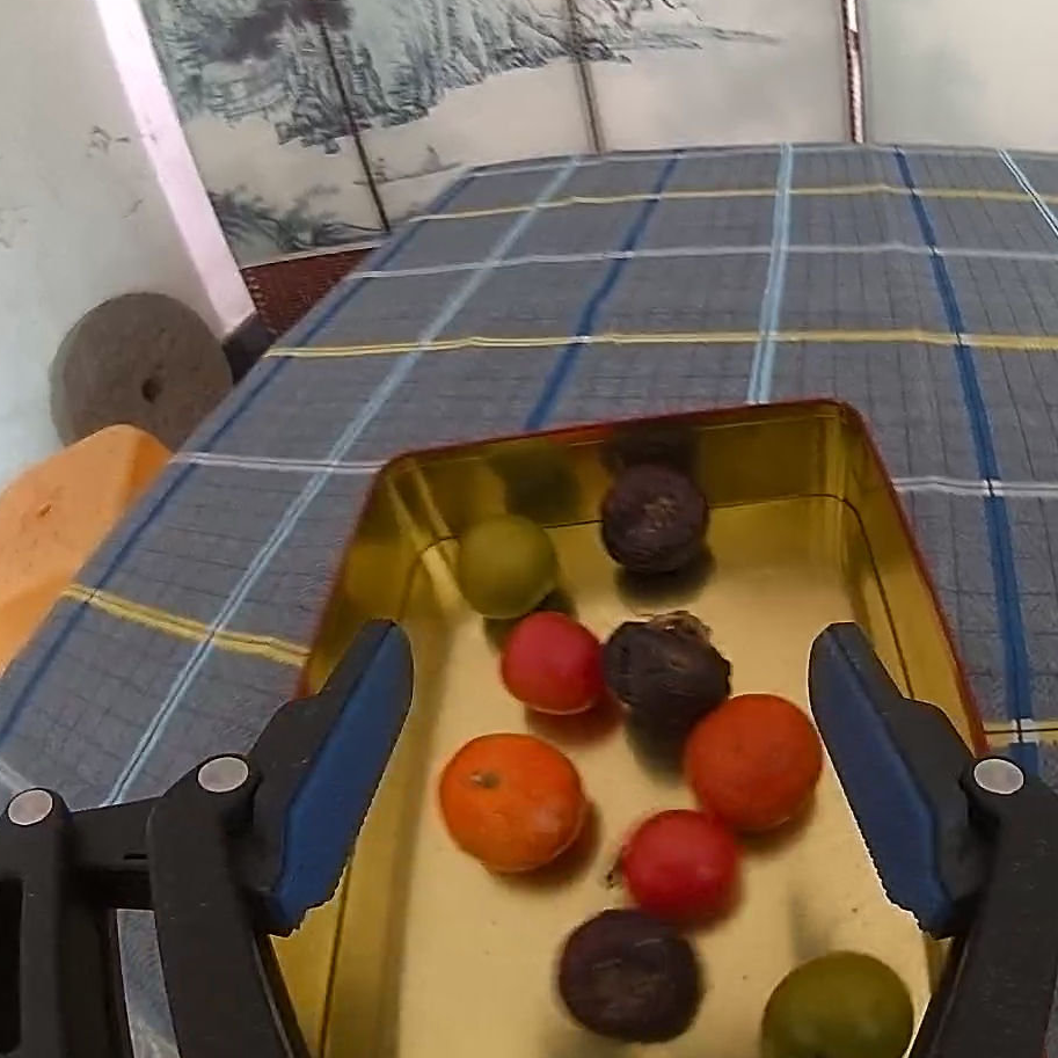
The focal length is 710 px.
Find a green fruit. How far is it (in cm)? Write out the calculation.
Location: (503, 560)
Edge pixels: (506, 516), (506, 618)
Apparent size = 618 - 516 = 102 px
True size ≈ 3.5 cm
Depth = focal length · true size / apparent size = 710 · 3.5 / 102 = 24.4 cm
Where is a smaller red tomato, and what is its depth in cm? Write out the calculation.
Location: (548, 659)
Edge pixels: (552, 612), (552, 714)
Apparent size = 714 - 612 = 102 px
True size ≈ 3.2 cm
Depth = focal length · true size / apparent size = 710 · 3.2 / 102 = 22.3 cm
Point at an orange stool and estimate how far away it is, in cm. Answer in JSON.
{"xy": [66, 502], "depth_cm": 67.3}
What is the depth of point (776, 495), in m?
0.270
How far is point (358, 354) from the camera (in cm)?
43.6
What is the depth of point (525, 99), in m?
1.173
